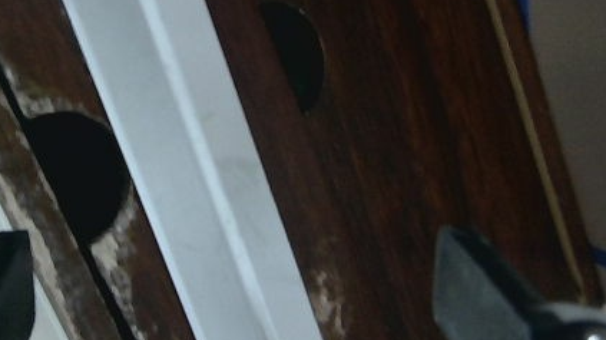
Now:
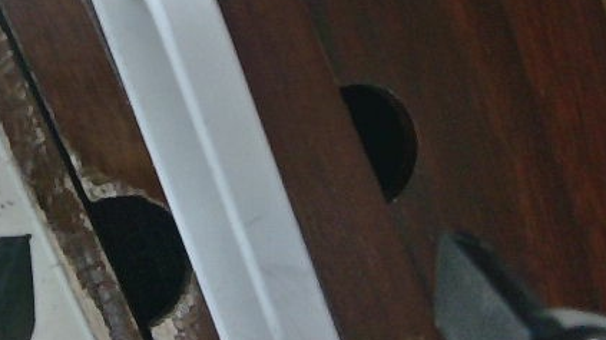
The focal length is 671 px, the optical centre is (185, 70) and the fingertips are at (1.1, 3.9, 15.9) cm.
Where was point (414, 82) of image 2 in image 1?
[319, 1]
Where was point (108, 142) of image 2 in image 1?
[44, 56]
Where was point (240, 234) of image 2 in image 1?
[194, 131]
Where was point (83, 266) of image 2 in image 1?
[21, 186]
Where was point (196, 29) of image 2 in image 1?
out of view
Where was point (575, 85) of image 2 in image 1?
[447, 8]
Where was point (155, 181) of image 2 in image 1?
[94, 96]
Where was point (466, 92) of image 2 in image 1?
[362, 12]
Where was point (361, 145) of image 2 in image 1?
[280, 59]
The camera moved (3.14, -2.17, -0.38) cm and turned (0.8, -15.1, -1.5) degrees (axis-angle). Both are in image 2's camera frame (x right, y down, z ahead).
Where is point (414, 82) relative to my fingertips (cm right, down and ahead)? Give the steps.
In image 1: (319, 1)
Lens distortion: small
Without the rotation = (319, 1) rotated by (-0.8, 15.1, 1.5) degrees = (520, 11)
Shift in x = 520 - 414 = 106 px
Pixels from centre = 520 - 185 = 335 px
Depth = (focal length × move right - pixels from centre × move ahead) / shift = (671 × 3.14 - 335 × (-0.38)) / 106 = (2106.94 - (-127.3)) / 106 = 2234.24 / 106 = 21.1 cm
Right of the camera = (x - centre x) × depth / focal length = (414 - 185) × 21.1 / 671 = 7.2 cm
Down from the camera = (y - centre y) × depth / focal length = (82 - 70) × 21.1 / 671 = 0.4 cm
From the fingertips = (right, down, depth) - fingertips = (7.2, 0.4, 21.1) - (1.1, 3.9, 15.9) = (6.1, -3.5, 5.2) cm
Would the fingertips close on that exact spot? no
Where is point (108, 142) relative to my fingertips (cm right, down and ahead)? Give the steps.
In image 1: (44, 56)
Lens distortion: small
Without the rotation = (44, 56) rotated by (-0.8, 15.1, 1.5) degrees = (223, 64)
Shift in x = 223 - 108 = 115 px
Pixels from centre = 223 - 185 = 38 px
Depth = (focal length × move right - pixels from centre × move ahead) / shift = (671 × 3.14 - 38 × (-0.38)) / 115 = (2106.94 - (-14.44)) / 115 = 2121.38 / 115 = 18.4 cm
Right of the camera = (x - centre x) × depth / focal length = (108 - 185) × 18.4 / 671 = -2.1 cm
Down from the camera = (y - centre y) × depth / focal length = (142 - 70) × 18.4 / 671 = 2.0 cm
From the fingertips = (right, down, depth) - fingertips = (-2.1, 2.0, 18.4) - (1.1, 3.9, 15.9) = (-3.2, -1.9, 2.5) cm
Would the fingertips close on that exact spot? no
